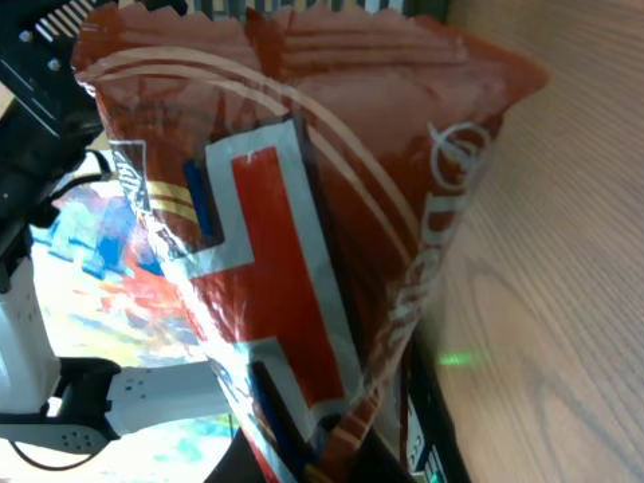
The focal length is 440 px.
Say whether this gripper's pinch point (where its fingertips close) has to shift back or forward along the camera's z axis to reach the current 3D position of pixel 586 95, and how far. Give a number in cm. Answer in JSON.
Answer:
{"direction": "forward", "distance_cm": 15.1}

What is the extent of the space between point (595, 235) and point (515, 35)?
0.156 m

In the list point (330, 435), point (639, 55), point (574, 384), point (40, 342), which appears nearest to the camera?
point (330, 435)

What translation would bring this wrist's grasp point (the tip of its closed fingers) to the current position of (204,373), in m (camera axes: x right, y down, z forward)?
(-0.130, 0.119, 0.404)

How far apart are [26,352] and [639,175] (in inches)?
19.46

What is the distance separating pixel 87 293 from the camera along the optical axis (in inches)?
44.45

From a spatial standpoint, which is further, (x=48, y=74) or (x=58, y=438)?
(x=58, y=438)

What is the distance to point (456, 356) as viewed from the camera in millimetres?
423

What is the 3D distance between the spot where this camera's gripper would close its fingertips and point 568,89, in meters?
0.255

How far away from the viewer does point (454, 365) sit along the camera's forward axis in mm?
427

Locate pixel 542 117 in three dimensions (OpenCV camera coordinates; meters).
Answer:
(0.140, -0.079, 0.284)

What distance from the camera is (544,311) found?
0.947 ft

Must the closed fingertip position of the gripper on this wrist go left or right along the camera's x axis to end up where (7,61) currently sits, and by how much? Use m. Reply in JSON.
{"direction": "left", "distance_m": 0.171}

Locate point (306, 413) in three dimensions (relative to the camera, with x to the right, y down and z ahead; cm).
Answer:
(-0.2, 2.6, 6.6)

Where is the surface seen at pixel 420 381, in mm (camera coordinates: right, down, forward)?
(110, 157, 496)

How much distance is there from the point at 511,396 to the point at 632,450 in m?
0.108

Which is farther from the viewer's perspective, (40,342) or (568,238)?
(40,342)

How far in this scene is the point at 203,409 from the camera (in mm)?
484

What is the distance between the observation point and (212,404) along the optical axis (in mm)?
485

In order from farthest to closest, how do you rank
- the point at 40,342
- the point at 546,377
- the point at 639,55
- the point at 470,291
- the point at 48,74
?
the point at 40,342
the point at 470,291
the point at 546,377
the point at 48,74
the point at 639,55

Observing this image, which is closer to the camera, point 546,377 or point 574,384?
point 574,384

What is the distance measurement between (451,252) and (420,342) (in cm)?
14.3

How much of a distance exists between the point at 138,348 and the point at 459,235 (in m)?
1.091

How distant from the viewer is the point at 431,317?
48.1 cm

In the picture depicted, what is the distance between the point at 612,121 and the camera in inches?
9.03

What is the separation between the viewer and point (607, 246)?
0.773ft

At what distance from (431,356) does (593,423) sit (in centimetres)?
24.0
